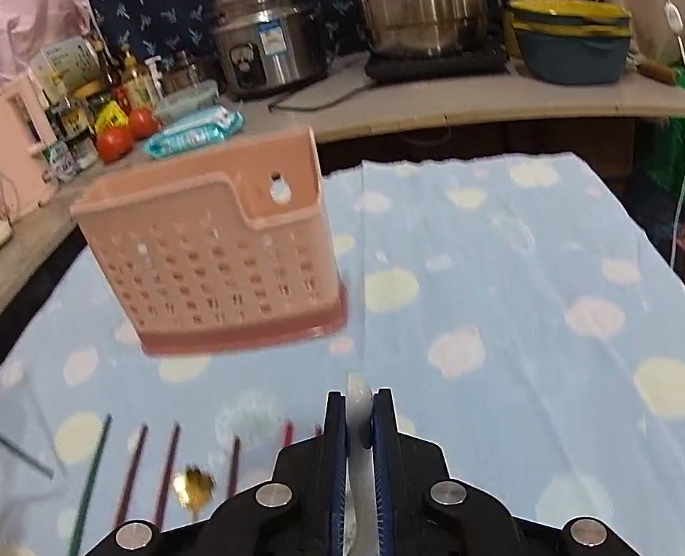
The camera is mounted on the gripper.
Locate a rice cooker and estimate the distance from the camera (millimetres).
(270, 39), 870 millimetres

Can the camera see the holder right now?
yes

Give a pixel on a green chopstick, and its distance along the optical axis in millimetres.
(87, 498), 263 millimetres

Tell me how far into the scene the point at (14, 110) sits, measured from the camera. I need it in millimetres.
approximately 632 millimetres

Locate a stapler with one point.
I can't spot any stapler.

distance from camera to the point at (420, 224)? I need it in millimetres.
approximately 452 millimetres

